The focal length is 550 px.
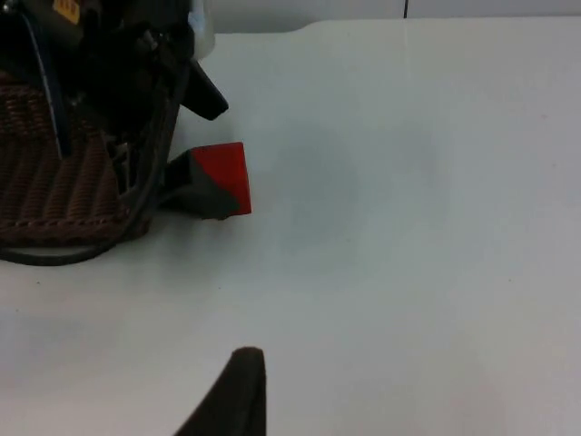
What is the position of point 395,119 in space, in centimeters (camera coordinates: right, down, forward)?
(11.3, -12.3, 59.4)

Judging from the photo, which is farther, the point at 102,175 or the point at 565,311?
the point at 102,175

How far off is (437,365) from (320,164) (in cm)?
23.3

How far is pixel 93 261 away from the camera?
19.46 inches

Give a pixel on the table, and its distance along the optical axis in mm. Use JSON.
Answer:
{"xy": [409, 182], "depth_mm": 534}

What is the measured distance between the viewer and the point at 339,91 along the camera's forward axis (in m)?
0.630

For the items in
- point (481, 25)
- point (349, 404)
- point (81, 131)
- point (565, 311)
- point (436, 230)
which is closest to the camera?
point (349, 404)

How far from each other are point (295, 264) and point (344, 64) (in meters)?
0.298

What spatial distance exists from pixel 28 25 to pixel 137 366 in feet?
0.826

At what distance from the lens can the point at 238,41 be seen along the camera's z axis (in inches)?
27.81

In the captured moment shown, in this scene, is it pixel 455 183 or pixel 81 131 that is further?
pixel 81 131

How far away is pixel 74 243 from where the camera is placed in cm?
49.4

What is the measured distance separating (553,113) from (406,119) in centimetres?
15.2

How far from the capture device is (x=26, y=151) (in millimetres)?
573

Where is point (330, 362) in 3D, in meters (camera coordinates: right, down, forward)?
(0.031, 0.098, 0.419)

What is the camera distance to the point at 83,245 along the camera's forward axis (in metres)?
0.501

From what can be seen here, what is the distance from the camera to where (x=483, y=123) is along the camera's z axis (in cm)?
58.2

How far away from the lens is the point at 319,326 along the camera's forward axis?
0.439m
